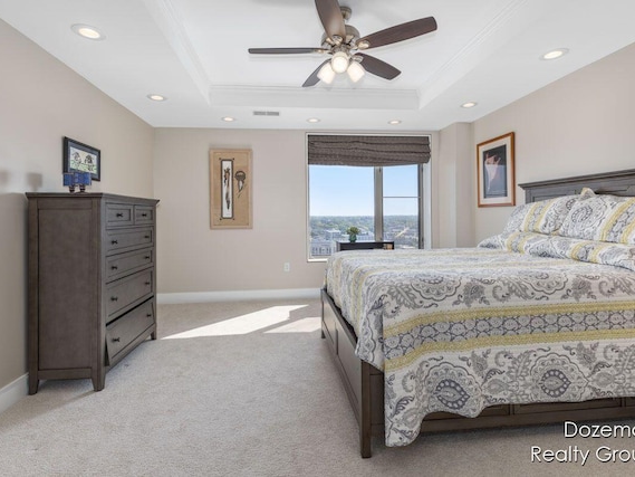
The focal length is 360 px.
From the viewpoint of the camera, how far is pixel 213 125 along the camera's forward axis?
462 centimetres

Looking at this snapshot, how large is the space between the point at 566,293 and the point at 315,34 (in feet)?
8.14

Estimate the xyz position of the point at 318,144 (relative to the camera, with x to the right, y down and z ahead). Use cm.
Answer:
(1, -129, 492)

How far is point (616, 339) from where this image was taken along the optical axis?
1.68 m

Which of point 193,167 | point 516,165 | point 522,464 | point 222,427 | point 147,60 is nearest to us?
point 522,464

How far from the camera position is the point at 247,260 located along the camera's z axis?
16.0 feet

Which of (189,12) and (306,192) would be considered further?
(306,192)

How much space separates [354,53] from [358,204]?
8.96 feet

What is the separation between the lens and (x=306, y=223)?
4972 mm

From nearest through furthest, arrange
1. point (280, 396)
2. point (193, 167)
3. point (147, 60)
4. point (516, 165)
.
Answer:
point (280, 396) < point (147, 60) < point (516, 165) < point (193, 167)

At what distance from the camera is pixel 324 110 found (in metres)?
4.02

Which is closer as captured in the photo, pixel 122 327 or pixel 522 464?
pixel 522 464

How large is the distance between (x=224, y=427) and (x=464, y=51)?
3.32m

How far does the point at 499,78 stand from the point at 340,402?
118 inches

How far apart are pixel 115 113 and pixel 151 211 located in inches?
49.6

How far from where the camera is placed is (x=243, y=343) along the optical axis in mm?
3139

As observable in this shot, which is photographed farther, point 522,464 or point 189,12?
point 189,12

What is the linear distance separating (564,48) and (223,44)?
2.60m

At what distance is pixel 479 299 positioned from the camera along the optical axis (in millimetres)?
1605

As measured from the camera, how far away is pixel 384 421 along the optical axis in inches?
63.5

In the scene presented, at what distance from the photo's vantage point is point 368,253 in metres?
2.91

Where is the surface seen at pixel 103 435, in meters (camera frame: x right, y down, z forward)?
(-1.10, 1.01, 1.82)

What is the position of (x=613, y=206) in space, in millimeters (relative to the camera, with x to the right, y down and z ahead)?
(1885, -206, 2287)
